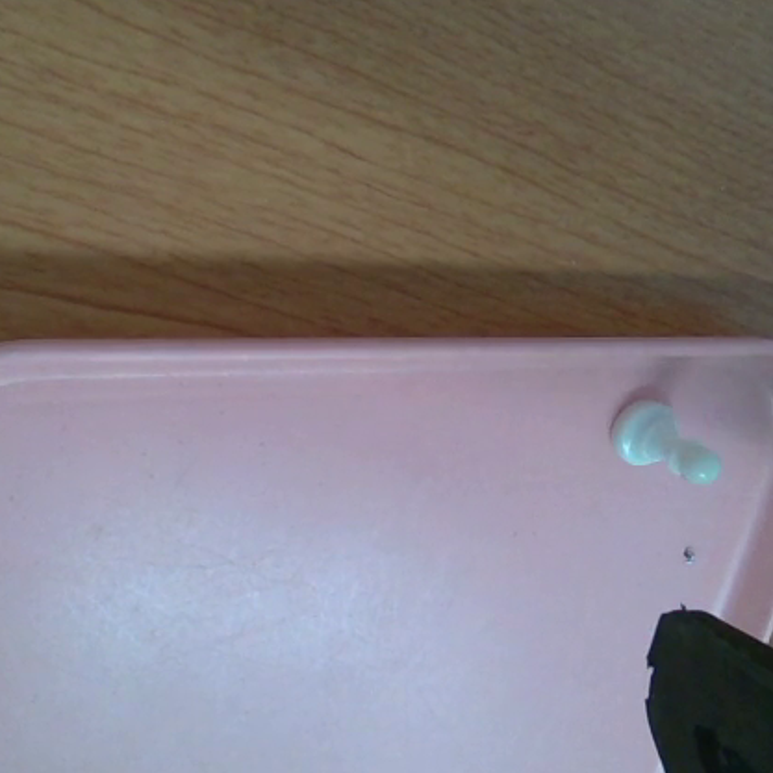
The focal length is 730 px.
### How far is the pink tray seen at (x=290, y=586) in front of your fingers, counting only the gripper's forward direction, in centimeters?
5.7 centimeters

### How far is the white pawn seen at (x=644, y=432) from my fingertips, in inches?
4.3 inches

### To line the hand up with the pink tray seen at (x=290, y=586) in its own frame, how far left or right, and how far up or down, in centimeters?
left by 0.6 centimeters, down by 3.6 centimeters

